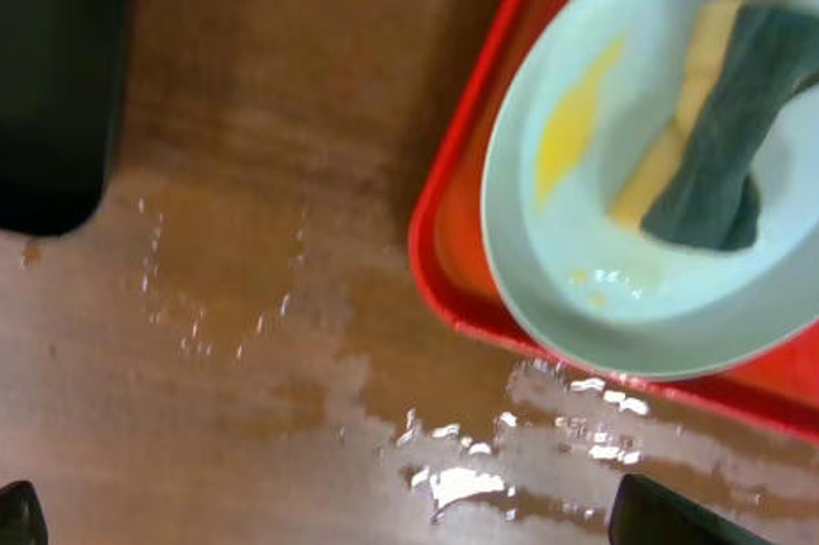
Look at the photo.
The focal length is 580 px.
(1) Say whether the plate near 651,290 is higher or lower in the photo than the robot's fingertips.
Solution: higher
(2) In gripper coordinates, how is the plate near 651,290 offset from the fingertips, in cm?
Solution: 15.1 right, 4.0 down, 17.6 forward
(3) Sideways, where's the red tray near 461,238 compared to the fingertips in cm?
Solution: 5.8 right
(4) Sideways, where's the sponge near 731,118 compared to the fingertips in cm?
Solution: 14.1 right
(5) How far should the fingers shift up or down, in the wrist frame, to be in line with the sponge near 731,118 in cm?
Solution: 4.3 up
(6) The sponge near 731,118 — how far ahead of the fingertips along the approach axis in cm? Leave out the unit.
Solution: 14.0
